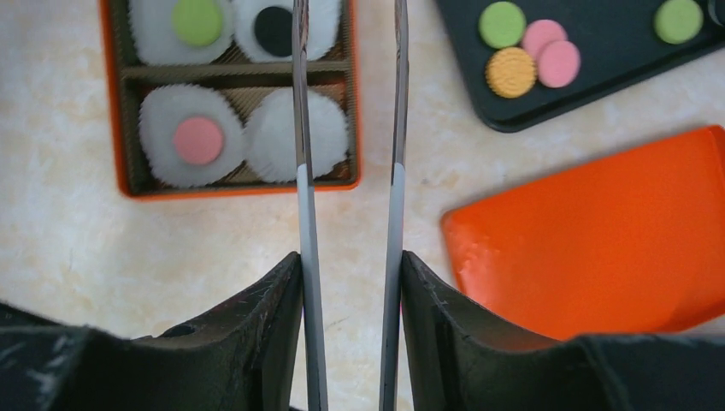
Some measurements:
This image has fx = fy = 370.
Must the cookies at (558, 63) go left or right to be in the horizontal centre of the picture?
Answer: left
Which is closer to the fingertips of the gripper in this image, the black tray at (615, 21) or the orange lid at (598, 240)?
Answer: orange lid
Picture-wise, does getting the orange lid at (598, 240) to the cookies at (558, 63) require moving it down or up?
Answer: up
